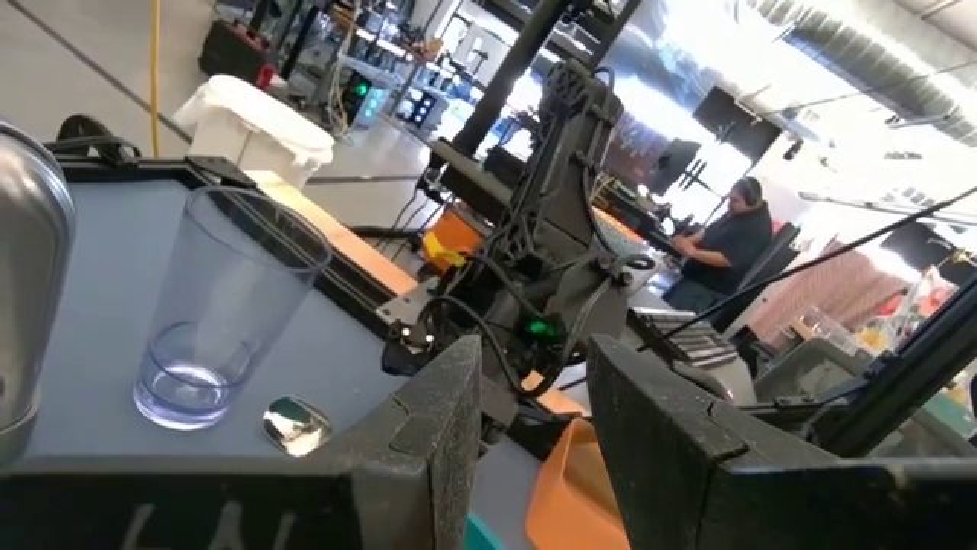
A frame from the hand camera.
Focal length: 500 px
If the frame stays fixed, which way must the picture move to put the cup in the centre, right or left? right
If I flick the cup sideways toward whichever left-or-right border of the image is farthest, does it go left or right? right
